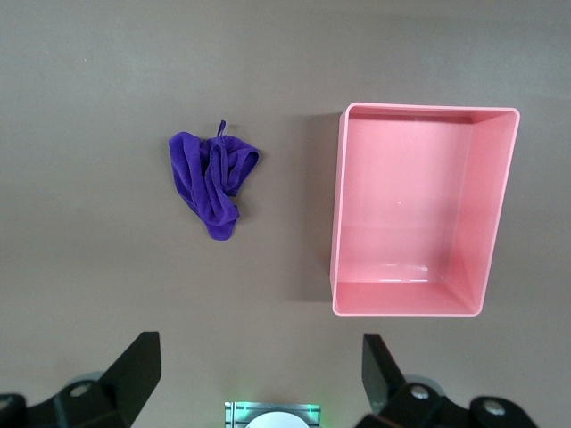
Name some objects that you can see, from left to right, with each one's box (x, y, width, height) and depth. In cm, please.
purple cloth: [169, 120, 90, 121]; 54.0 cm
pink plastic bin: [330, 103, 189, 213]; 59.1 cm

